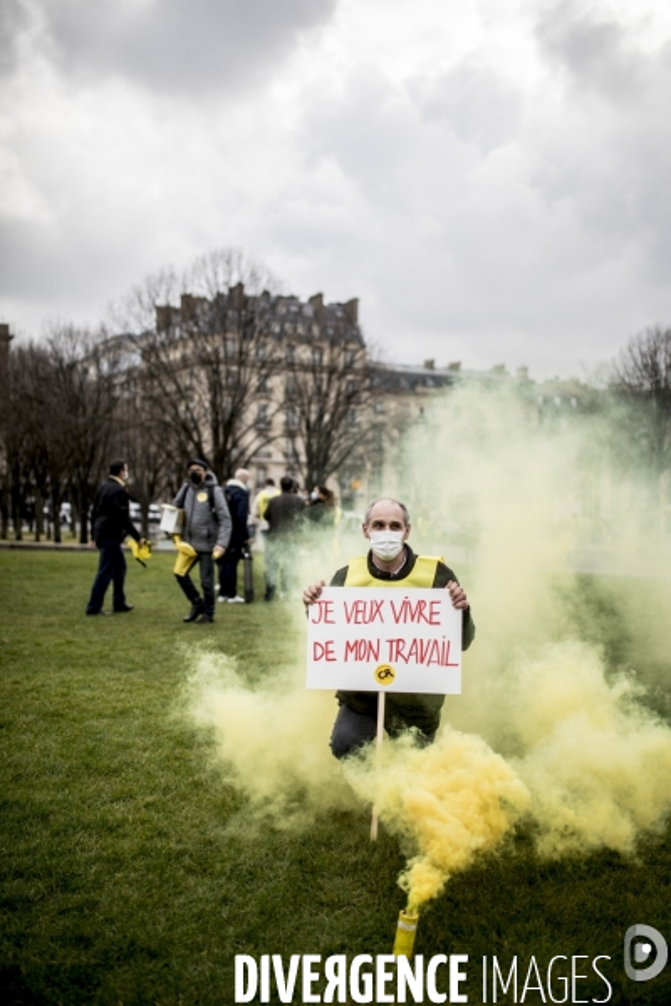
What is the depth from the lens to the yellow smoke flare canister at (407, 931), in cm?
284.8
